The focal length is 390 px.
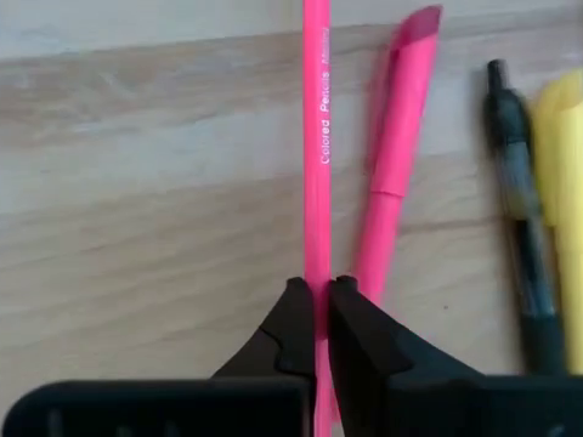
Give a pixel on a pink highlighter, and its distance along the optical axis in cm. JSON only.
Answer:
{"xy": [391, 170], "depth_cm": 13.5}

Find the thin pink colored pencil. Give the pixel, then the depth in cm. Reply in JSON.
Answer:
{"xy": [316, 134], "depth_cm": 11.6}

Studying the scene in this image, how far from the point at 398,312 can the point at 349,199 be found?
0.04 metres

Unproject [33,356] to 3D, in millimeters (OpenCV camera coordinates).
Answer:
(-86, 46, 126)

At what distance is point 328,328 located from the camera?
0.09m

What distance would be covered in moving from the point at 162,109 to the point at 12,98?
0.159 feet

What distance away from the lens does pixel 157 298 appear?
13.1cm

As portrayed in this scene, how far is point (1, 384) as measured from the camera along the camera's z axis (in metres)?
0.12

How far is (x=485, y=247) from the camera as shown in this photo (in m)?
0.15

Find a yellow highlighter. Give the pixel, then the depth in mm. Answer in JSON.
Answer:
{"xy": [571, 208], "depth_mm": 144}

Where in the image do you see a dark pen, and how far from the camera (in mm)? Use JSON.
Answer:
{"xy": [519, 208], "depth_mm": 145}

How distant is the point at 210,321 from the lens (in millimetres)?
134

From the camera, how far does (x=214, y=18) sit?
13.4cm

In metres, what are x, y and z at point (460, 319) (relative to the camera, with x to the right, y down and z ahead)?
(0.062, 0.037, 0.145)

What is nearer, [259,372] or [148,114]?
[259,372]

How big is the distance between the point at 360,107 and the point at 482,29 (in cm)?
5.5

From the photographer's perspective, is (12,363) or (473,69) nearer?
(12,363)

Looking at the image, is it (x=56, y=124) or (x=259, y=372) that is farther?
(x=56, y=124)

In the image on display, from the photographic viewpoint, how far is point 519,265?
0.479 feet

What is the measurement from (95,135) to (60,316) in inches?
2.42

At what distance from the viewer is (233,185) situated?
135mm
